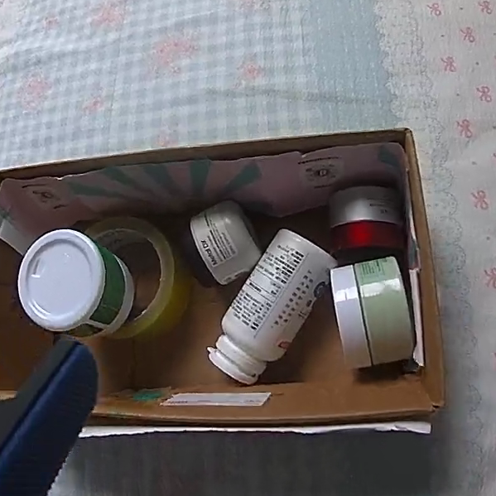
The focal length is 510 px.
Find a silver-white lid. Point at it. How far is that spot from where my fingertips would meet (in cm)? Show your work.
Where the fingertips would meet: pixel (312, 344), depth ≈ 12.9 cm
Silver-white lid: pixel (222, 246), depth ≈ 34.1 cm
Ahead = object depth - fingertip depth = 34.1 - 12.9 = 21.2 cm
Right of the fingertips ≈ -5.9 cm
Down from the fingertips ≈ -0.8 cm
Straight-line distance = √(ahead² + right² + down²) = √(21.2² + (-5.9)² + (-0.8)²) = 22.0 cm
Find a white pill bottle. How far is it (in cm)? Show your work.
Position in the image: (276, 300)
Edges: (229, 376), (311, 243)
Size in the image = √((311 - 229)² + (376 - 243)²) = 156 px
Physical size ≈ 10.6 cm
Distance from the camera = focal length × physical size / size in the image = 510 × 10.6 / 156 = 34.7 cm
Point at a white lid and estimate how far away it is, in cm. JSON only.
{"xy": [60, 281], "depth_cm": 30.2}
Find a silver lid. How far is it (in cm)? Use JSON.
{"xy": [366, 221], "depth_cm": 33.0}
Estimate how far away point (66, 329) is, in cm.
29.3
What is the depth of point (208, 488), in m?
0.33
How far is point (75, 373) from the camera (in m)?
0.10
